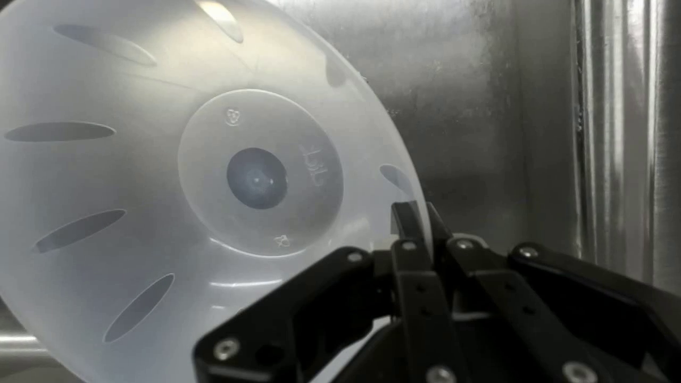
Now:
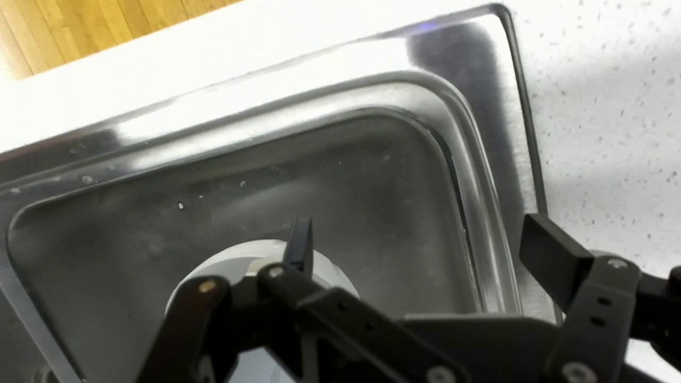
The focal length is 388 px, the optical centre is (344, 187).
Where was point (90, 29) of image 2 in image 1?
out of view
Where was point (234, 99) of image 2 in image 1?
out of view
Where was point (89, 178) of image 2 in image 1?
out of view
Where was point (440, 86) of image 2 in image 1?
out of view
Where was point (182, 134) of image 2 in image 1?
out of view
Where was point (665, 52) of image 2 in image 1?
out of view
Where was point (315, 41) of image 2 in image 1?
out of view
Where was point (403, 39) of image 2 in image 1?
out of view
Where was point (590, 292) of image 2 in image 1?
on the gripper
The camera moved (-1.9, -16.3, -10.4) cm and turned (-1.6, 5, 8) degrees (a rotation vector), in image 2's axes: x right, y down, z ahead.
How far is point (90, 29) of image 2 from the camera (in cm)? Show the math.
In image 1: out of view, so can't triangulate
Depth ≈ 112.0 cm
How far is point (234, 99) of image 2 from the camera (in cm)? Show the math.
In image 1: out of view, so can't triangulate
Depth ≈ 24.4 cm
